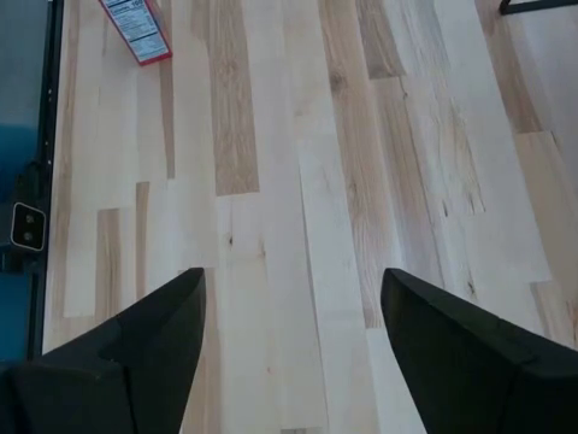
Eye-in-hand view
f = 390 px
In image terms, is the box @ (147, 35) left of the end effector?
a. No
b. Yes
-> b
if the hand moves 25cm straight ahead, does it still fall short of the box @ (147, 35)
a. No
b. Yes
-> b
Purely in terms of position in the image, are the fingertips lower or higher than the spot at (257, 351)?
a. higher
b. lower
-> a
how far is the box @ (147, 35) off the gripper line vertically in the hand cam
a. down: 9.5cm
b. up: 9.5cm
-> b
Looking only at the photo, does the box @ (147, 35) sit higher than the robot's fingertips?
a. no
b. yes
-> b
